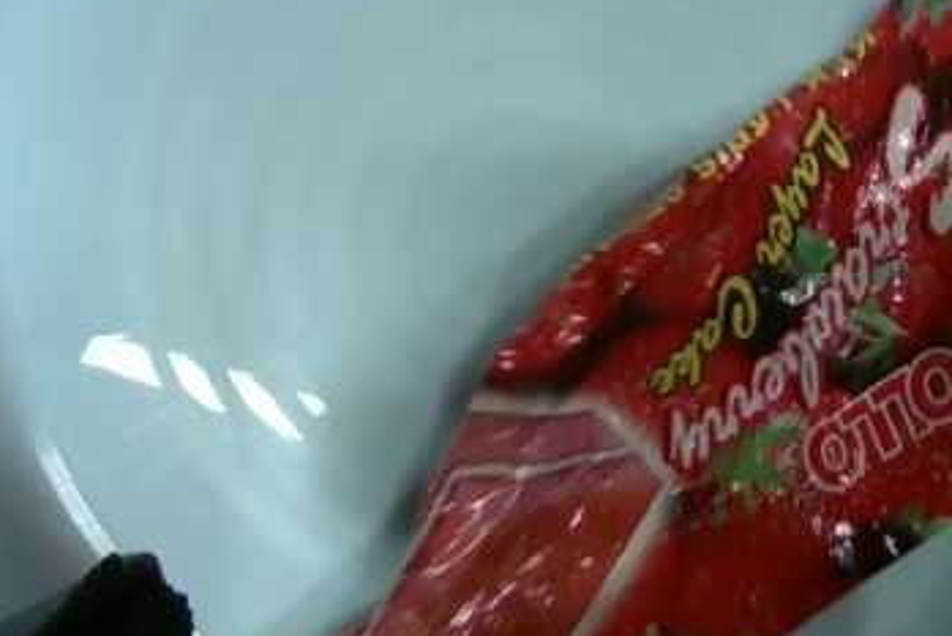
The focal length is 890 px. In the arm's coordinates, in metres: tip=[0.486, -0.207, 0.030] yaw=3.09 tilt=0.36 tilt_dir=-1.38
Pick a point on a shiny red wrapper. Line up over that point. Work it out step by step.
Shiny red wrapper: pixel (792, 421)
Going straight down, the gripper lands at: (611, 523)
Offset right in the image ≈ 0.023 m
Offset up in the image ≈ 0.014 m
Image right, in the arm's axes = (cos(yaw), sin(yaw)) = (cos(3.09), sin(3.09)) = (-0.999, 0.052)
Image up, in the arm's axes = (-sin(yaw), cos(yaw)) = (-0.052, -0.999)
Move = offset right × image right + offset up × image up = 0.023 × (-0.999, 0.052) + 0.014 × (-0.052, -0.999) = (-0.024, -0.013) m
Target = tip + move = (0.486, -0.207) + (-0.024, -0.013) = (0.462, -0.220) m
Distance to move = √((-0.024)² + (-0.013)²) = 0.027 m
Lined up already (within 0.02 m)? 0.027 ≥ 0.02, so no
